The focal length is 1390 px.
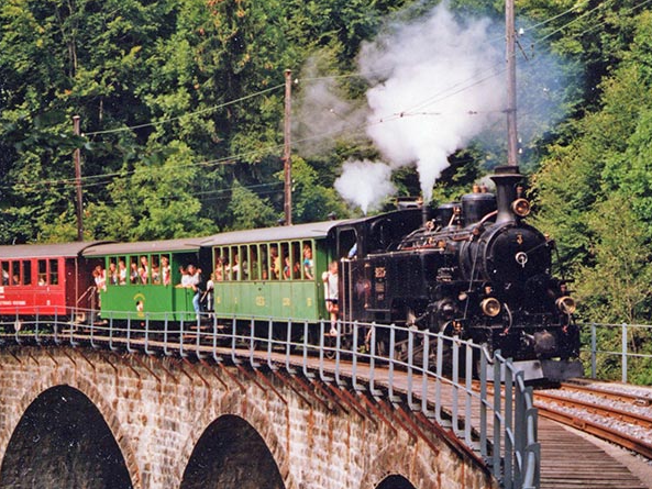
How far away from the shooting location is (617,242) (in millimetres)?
30908

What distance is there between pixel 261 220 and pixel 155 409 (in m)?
21.2

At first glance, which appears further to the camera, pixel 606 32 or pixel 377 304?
pixel 606 32

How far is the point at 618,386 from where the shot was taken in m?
21.0

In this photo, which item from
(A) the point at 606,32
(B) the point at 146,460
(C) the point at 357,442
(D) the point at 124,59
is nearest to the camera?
(C) the point at 357,442

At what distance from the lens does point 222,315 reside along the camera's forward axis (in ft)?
90.1

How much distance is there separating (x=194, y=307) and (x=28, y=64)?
68.9 feet

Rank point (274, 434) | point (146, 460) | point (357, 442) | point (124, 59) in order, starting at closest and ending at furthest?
point (357, 442)
point (274, 434)
point (146, 460)
point (124, 59)

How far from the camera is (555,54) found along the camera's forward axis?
131 feet

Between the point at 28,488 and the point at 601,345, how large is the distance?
14.2m

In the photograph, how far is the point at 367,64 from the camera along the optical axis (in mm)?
45629

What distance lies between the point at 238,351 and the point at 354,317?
1.97 metres

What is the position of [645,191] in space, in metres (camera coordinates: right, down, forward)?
(7.85, -1.30, 34.08)

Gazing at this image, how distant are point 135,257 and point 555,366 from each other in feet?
48.7

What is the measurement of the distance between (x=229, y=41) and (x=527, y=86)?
10.8 meters

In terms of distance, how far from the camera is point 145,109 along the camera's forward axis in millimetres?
48277

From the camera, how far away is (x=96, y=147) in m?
6.53

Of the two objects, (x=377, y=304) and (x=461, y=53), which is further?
(x=461, y=53)

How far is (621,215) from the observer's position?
31293 mm

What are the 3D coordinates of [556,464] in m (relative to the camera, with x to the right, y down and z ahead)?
(2.14, 2.03, 12.82)

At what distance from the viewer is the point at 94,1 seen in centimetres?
4877

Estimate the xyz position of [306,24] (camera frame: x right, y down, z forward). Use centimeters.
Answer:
(-68, -753, 4796)

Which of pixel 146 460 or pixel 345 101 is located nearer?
pixel 146 460
